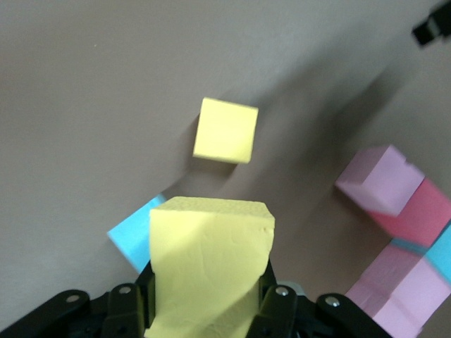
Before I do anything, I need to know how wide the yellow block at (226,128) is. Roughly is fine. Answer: Around 0.06 m
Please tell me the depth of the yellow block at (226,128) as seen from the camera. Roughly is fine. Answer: Around 0.29 m
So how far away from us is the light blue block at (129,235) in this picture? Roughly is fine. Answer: Around 0.28 m
